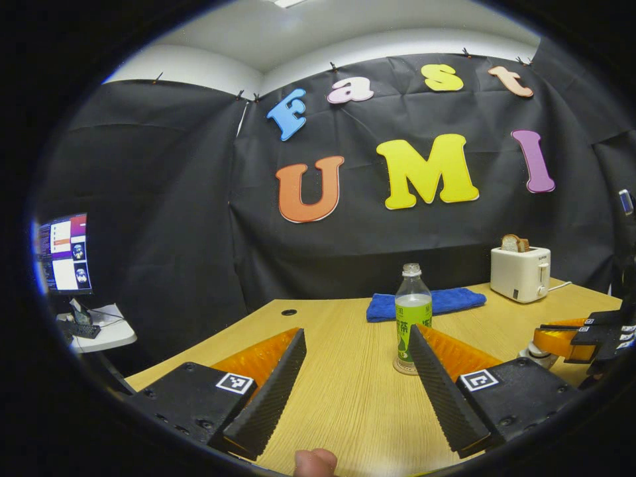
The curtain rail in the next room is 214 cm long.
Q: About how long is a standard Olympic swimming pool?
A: A standard Olympic swimming pool is 50 meters long.
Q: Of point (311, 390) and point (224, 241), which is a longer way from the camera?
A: Point (224, 241).
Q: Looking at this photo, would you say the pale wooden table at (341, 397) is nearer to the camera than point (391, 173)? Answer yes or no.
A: Yes.
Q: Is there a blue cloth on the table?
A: Yes, a blue cloth is lying on the table.
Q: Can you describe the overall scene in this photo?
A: A wooden table stands in front of black sheets hung on the walls, with large colorful letters attached to them. Several everyday items sit on the table, and the black and orange jaws of a gripper reach in from the bottom. A screen is visible off to the left.
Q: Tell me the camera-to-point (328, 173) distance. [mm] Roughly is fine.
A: 767 mm.
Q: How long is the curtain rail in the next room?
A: The curtain rail in the next room is 214 cm long.
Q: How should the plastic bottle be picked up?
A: Grip its sides gently, keeping it upright.
